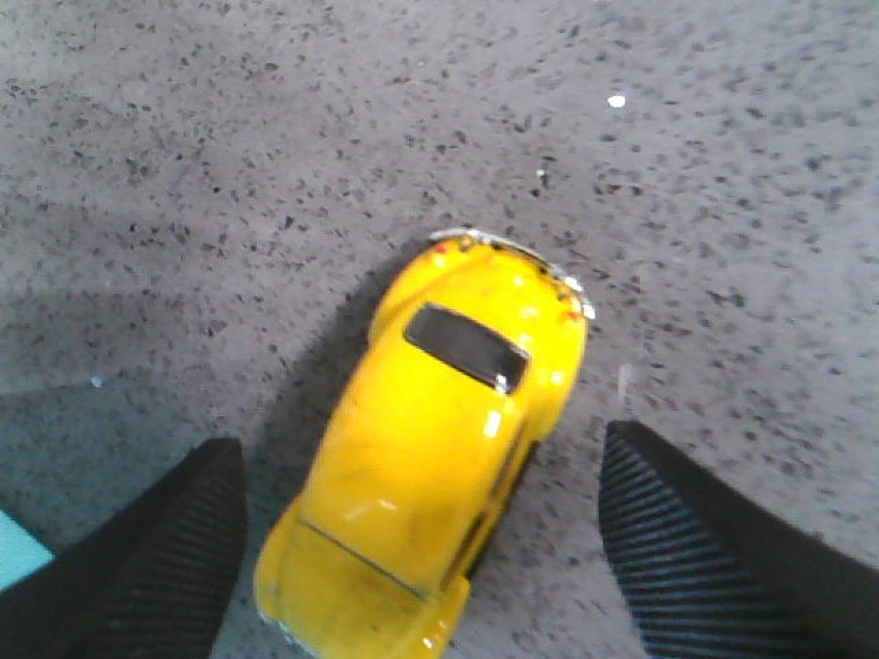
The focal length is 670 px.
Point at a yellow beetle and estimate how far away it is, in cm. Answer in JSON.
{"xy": [464, 376], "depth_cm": 14.0}
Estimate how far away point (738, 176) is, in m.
0.17
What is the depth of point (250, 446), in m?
0.20
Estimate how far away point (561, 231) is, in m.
0.18
